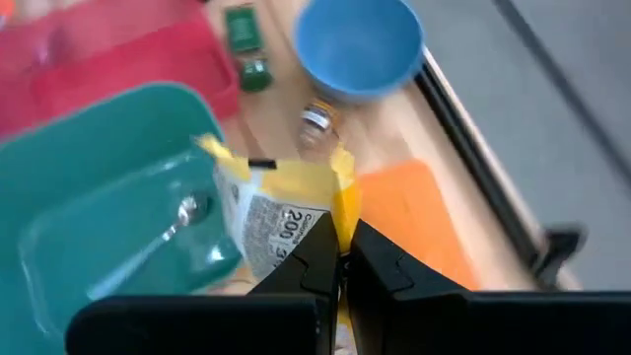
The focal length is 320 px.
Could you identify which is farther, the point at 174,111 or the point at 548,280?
the point at 548,280

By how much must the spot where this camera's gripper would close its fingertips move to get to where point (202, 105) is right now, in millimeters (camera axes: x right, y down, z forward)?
(-109, -81, 173)

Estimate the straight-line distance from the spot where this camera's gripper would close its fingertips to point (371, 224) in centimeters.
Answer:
27.5

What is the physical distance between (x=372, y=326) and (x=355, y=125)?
0.357 metres

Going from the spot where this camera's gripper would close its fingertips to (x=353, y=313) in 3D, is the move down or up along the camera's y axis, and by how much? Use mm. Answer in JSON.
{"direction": "down", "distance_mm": 18}

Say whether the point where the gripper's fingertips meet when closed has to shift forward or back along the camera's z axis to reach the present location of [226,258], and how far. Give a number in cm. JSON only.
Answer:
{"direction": "forward", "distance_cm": 24.8}

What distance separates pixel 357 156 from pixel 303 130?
77 mm

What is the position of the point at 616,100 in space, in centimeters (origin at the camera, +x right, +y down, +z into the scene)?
(131.9, -33.2, 139.0)

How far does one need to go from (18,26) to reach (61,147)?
0.277 m

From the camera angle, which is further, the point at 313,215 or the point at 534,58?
the point at 534,58

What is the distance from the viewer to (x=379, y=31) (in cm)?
41.0

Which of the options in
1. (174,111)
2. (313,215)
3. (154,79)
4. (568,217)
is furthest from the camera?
(568,217)

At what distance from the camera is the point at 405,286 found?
0.199ft

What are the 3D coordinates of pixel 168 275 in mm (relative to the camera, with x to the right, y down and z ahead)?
(-161, 109, 351)

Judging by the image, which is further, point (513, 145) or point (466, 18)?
point (466, 18)

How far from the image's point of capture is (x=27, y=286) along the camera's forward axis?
1.113 ft

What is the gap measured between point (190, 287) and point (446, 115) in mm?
361

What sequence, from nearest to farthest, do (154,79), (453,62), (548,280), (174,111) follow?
(174,111) → (548,280) → (154,79) → (453,62)

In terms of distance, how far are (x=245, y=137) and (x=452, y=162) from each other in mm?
259

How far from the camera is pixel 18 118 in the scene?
0.401 meters

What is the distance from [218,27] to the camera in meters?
0.447

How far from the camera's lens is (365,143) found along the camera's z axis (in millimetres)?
405

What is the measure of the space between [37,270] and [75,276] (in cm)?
4.1

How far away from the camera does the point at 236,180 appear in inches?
4.89

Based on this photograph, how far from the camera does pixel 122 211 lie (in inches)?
14.54

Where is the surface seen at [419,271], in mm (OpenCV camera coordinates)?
(22, 20, 66)

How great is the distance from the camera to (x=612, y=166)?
51.23 inches
